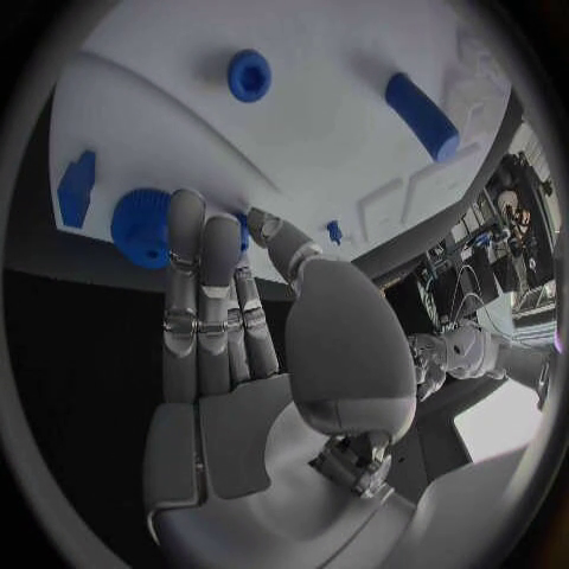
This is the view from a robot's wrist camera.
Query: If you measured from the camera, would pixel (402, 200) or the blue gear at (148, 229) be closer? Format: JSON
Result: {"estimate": "blue gear at (148, 229)"}
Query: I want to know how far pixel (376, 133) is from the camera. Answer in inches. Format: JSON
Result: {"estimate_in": 2.9}
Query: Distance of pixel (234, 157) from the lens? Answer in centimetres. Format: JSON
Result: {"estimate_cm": 7.8}
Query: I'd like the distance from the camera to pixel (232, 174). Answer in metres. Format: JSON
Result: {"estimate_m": 0.087}
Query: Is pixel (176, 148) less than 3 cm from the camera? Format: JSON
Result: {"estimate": false}
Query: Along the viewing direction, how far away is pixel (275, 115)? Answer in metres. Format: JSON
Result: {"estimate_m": 0.060}
